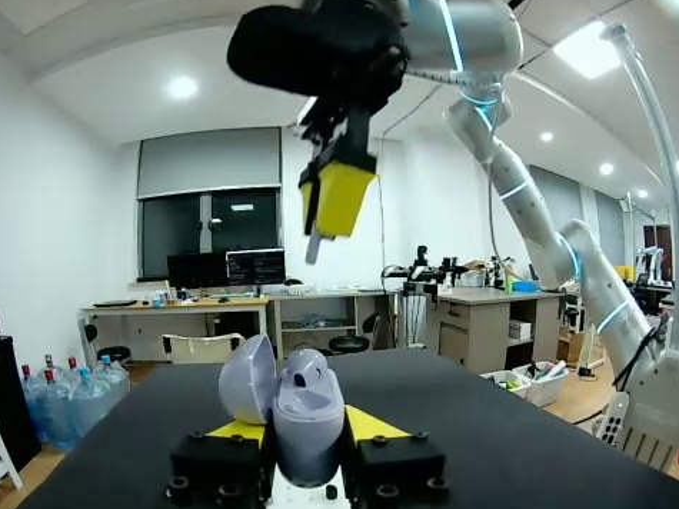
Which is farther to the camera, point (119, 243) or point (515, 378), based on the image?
point (119, 243)

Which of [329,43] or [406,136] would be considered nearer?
[329,43]

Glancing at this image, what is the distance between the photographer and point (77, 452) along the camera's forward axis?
205mm

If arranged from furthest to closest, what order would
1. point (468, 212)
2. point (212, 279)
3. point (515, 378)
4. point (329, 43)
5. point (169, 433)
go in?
point (468, 212) > point (212, 279) > point (515, 378) > point (169, 433) > point (329, 43)

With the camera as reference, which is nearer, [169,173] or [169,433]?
[169,433]

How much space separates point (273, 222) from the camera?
2954 mm

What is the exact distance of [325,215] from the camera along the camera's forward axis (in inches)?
6.44

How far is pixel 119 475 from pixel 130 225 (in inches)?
122.40

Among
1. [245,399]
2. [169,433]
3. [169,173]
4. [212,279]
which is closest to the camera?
[245,399]

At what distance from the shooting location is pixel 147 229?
269.4 cm

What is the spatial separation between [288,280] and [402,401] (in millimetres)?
2225

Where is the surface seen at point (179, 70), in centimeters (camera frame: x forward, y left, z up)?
(169.7, 111.0, 141.8)

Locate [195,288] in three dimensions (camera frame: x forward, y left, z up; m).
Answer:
(2.417, 1.263, -0.273)

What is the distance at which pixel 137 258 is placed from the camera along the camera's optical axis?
258.7 centimetres

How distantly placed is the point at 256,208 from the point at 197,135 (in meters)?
1.076

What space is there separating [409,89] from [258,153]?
162.1 centimetres

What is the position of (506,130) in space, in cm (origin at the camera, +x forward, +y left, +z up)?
(277.9, -186.8, 141.9)

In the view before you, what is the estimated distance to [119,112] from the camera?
1.936 m

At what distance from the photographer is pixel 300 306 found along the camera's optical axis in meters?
2.786

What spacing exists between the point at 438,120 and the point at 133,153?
3264 mm

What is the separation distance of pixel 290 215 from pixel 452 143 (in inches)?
80.36

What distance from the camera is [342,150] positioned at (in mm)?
154

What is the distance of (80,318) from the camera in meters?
1.786
